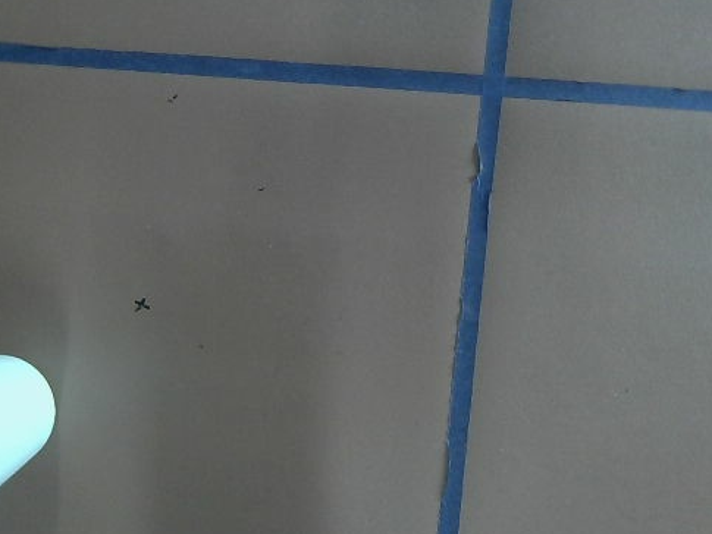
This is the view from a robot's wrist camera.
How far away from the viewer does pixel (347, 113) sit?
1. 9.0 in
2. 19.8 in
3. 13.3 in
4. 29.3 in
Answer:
3
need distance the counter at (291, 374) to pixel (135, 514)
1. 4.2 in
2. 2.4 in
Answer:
1
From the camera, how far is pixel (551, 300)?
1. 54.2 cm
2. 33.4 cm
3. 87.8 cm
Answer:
2
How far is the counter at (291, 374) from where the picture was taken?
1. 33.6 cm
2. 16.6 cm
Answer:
1
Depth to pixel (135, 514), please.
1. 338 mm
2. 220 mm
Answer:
1
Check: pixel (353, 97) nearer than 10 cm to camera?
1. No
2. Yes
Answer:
1
